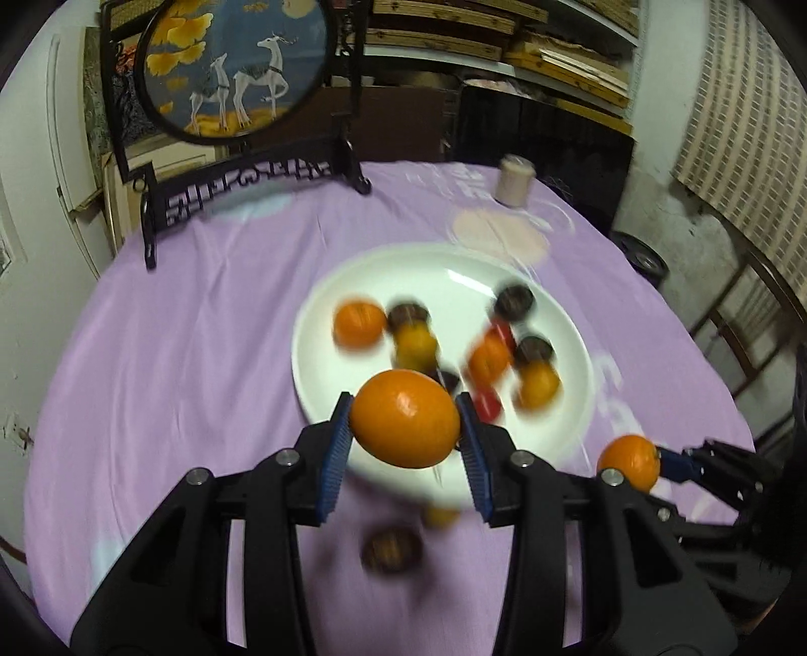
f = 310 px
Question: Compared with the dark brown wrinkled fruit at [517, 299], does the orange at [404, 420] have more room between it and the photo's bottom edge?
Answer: no

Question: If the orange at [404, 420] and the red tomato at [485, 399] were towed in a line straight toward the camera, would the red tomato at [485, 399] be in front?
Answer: no

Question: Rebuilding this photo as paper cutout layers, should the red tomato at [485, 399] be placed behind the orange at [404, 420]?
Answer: yes

